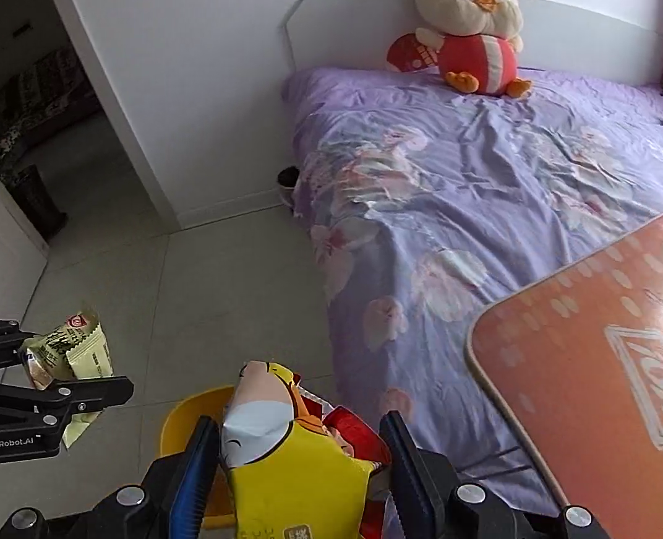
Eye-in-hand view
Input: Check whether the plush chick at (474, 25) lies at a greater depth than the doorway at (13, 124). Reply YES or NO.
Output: NO
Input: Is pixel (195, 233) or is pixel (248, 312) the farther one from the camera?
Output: pixel (195, 233)
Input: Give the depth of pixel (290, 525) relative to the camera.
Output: 7.2 cm
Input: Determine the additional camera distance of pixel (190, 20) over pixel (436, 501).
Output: 86.5 cm
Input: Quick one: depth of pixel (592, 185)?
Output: 70.6 cm
